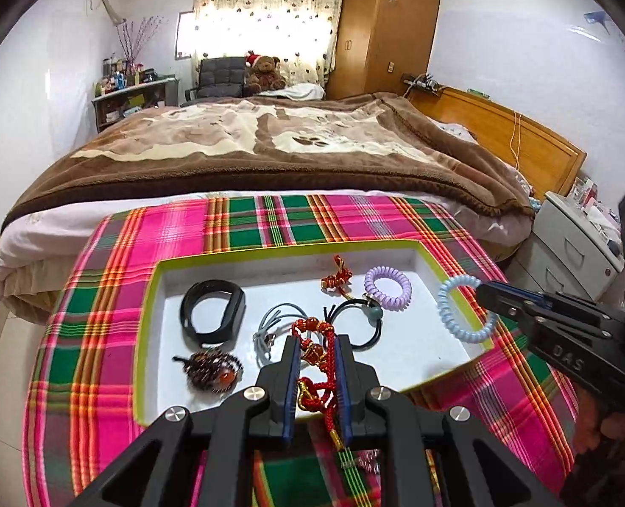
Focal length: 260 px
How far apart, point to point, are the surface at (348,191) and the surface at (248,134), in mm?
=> 531
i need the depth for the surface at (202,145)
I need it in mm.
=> 692
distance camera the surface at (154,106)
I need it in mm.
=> 1733
